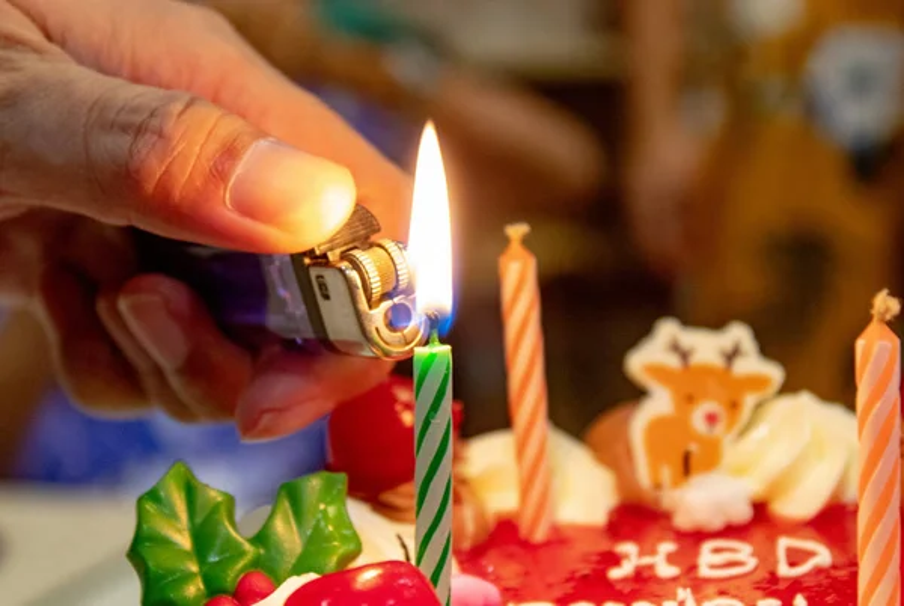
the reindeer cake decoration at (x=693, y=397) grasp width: 2 centimeters
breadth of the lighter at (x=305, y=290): 2 centimeters
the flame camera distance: 23 centimeters
